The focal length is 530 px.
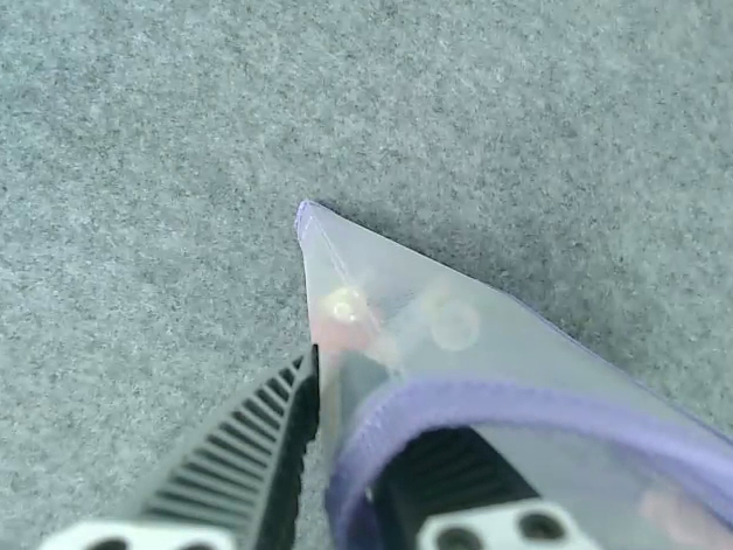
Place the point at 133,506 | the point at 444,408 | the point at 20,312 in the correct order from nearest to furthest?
1. the point at 133,506
2. the point at 444,408
3. the point at 20,312

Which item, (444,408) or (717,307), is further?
(717,307)

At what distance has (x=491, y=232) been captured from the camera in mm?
306

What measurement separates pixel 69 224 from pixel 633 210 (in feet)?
1.041

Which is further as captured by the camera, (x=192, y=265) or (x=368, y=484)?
(x=192, y=265)

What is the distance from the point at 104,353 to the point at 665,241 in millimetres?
327

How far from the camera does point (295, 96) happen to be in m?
0.290

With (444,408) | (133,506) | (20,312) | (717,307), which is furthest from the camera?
(717,307)

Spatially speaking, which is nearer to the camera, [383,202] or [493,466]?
[493,466]

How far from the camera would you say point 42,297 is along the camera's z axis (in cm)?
26.1

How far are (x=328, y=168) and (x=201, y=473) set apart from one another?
22.3cm

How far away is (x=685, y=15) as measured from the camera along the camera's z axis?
33.8 cm

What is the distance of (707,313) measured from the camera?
0.329m

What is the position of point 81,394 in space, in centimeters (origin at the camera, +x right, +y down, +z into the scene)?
(-14.2, 5.9, 26.2)

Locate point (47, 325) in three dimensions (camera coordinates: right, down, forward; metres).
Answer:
(-0.158, 0.025, 0.261)

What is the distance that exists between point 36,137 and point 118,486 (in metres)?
0.179

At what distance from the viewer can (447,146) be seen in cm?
30.3

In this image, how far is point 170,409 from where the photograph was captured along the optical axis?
0.269 meters

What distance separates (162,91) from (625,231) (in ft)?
0.906

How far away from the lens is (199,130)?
10.99 inches

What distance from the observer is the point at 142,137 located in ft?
0.899

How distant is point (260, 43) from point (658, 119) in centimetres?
24.5

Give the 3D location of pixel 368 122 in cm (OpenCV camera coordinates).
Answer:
(0.1, -8.6, 29.6)
